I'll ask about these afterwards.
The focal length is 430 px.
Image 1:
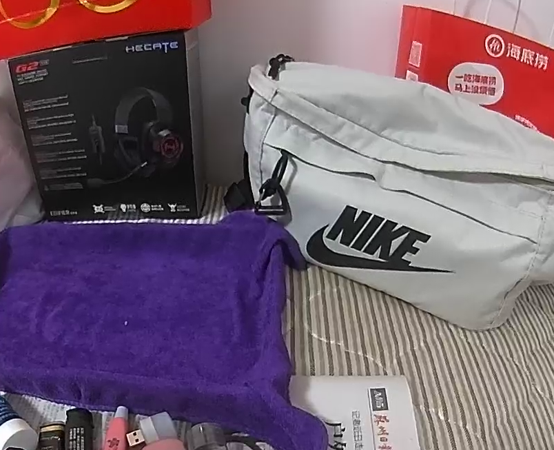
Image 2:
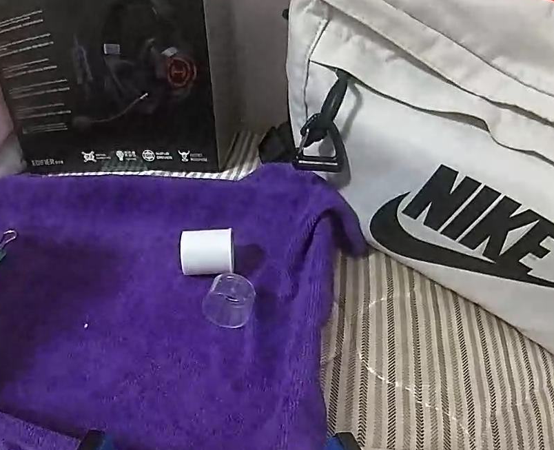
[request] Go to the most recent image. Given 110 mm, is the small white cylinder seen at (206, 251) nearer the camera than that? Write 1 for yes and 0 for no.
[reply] 0
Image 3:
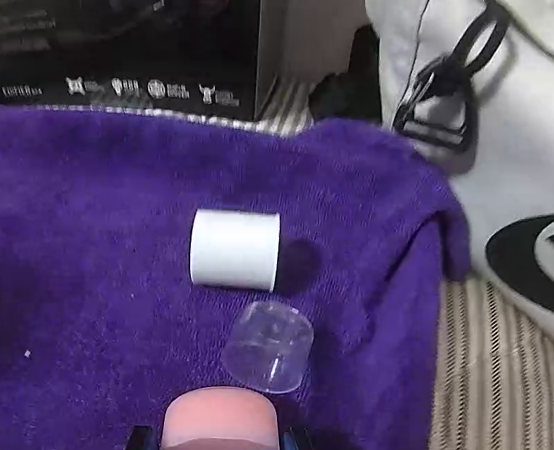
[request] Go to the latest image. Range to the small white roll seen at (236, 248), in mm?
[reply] It's roughly 150 mm from the lens.
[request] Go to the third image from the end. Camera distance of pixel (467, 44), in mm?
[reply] 406 mm.
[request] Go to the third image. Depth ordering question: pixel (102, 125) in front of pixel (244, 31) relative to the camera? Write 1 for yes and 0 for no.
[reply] 1
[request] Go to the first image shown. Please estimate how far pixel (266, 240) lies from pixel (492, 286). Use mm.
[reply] I get 220 mm.
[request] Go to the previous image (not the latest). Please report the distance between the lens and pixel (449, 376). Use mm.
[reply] Its depth is about 219 mm.
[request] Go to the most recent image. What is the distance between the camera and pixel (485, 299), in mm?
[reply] Somewhere near 186 mm.
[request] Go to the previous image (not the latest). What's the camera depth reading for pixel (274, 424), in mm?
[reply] Approximately 166 mm.
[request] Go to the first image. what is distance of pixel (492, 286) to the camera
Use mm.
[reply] Pixel (492, 286) sits about 347 mm away.
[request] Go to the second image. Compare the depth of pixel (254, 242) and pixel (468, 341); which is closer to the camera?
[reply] I'd say pixel (468, 341).
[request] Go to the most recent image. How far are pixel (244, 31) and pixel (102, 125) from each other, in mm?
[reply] Estimated: 97 mm.
